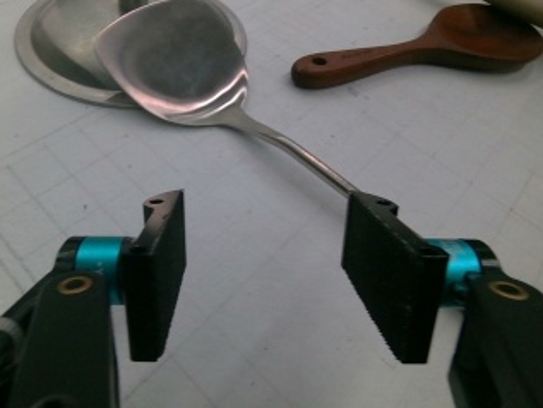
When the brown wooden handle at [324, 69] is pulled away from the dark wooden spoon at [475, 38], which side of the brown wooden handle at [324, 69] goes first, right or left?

left

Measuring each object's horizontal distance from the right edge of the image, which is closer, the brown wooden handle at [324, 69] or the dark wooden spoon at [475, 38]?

the dark wooden spoon

